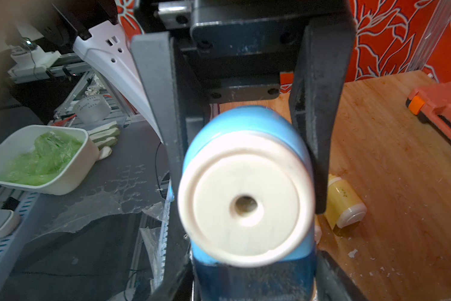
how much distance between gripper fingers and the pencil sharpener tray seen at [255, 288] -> 14 millimetres.
